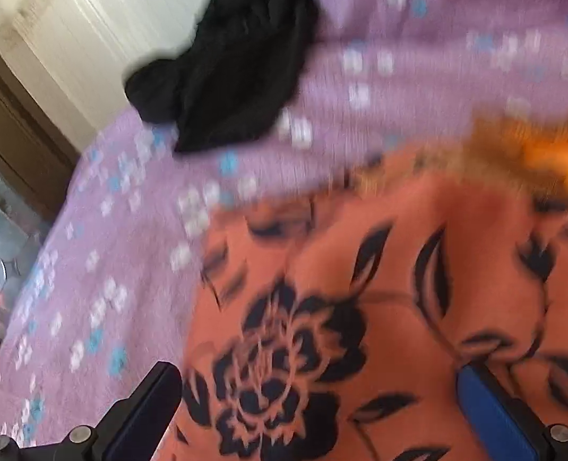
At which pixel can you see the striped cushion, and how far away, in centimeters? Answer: I don't see a striped cushion.
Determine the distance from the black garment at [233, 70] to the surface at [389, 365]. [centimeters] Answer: About 32.6 centimetres apart.
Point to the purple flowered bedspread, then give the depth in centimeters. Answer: [117, 245], 29.7 centimetres
